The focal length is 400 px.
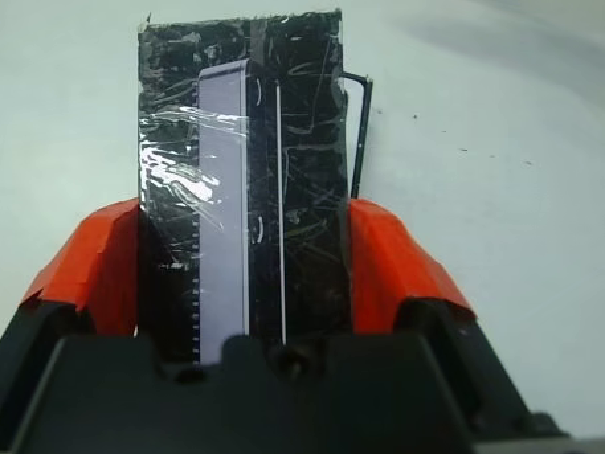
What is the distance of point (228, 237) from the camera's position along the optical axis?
10.9 centimetres

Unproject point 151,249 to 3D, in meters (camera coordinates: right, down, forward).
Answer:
(-0.043, 0.006, 0.109)

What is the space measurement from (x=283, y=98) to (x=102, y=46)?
213 mm

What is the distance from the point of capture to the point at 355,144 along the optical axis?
0.805ft

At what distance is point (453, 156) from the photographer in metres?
0.250

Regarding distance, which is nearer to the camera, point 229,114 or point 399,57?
point 229,114

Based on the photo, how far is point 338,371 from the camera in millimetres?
56

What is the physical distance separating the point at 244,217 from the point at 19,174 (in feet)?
0.561

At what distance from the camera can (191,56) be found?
0.119m

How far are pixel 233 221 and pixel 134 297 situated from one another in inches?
1.37

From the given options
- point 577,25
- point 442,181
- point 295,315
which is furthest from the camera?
point 577,25

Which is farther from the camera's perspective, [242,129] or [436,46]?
[436,46]

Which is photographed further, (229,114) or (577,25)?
(577,25)

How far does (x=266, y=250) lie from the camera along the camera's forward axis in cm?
10.9

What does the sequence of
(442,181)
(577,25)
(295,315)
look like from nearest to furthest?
(295,315) < (442,181) < (577,25)

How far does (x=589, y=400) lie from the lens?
18.7 cm

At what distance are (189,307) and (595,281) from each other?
0.683 feet

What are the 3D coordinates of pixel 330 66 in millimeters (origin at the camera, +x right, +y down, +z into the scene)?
(8, -46, 120)

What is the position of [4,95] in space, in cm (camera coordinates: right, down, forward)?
(-18.6, -8.3, 23.0)

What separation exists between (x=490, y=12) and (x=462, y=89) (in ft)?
0.307

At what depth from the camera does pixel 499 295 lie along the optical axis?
0.207 meters

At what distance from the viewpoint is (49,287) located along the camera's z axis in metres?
0.076

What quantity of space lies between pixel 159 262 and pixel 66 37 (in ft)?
0.799
